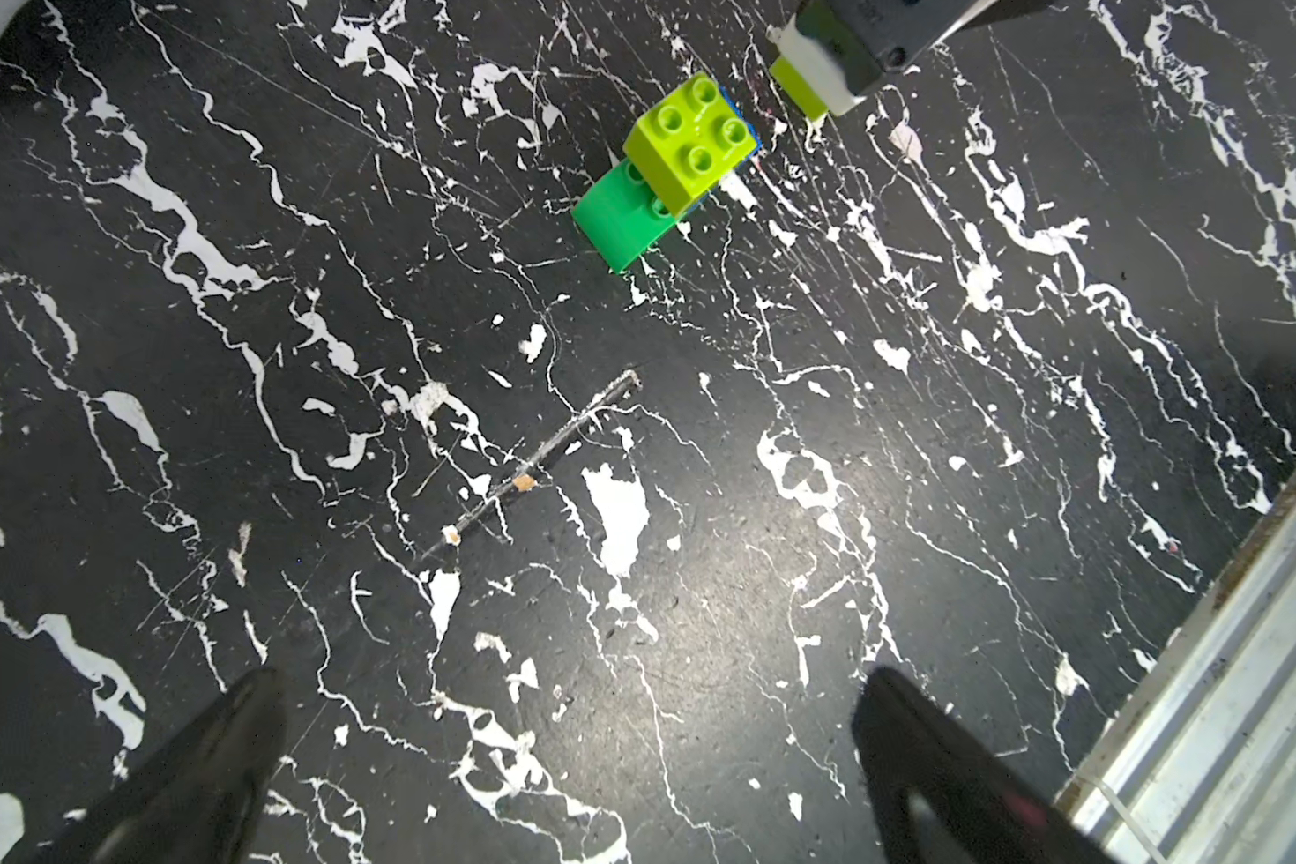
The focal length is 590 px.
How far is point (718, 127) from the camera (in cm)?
20.0
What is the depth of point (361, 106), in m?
0.239
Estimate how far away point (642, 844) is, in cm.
22.8
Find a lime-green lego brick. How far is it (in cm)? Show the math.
Location: (691, 143)
Edge pixels: (646, 179), (732, 108)
Size in the image = sqrt((732 - 646)**2 + (179 - 108)**2) = 112 px
Actual size ~ 3.6 cm
Depth = focal length * actual size / size in the image = 590 * 3.6 / 112 = 19.0 cm
